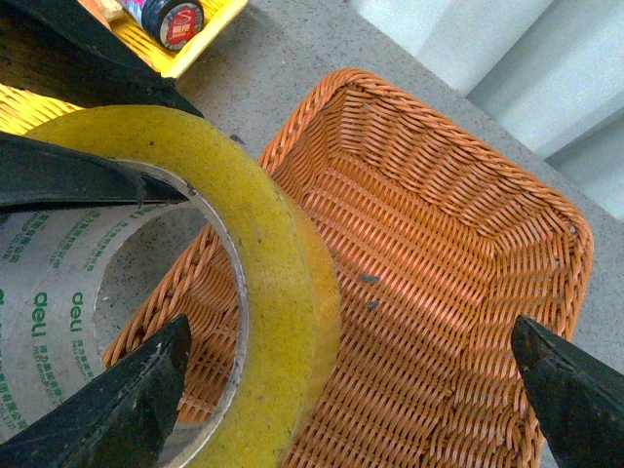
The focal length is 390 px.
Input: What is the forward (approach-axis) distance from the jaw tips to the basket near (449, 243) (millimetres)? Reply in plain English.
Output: Looking down the gripper's axis, the fingertips are behind the basket near (449, 243) by 204 millimetres.
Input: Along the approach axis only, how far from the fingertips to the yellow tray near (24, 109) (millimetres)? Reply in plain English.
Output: Depth-wise, along the approach, the yellow tray near (24, 109) lies in front of the fingers by 211 millimetres.
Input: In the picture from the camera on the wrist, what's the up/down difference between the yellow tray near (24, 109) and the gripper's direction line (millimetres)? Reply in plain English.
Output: Relative to where the jaws point in the wrist view, the yellow tray near (24, 109) is 11 millimetres up.
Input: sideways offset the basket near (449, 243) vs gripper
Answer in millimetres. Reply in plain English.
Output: Taken left-right from the claw, the basket near (449, 243) is located 106 millimetres right.
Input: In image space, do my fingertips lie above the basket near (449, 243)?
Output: No.
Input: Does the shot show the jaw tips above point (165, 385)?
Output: Yes.
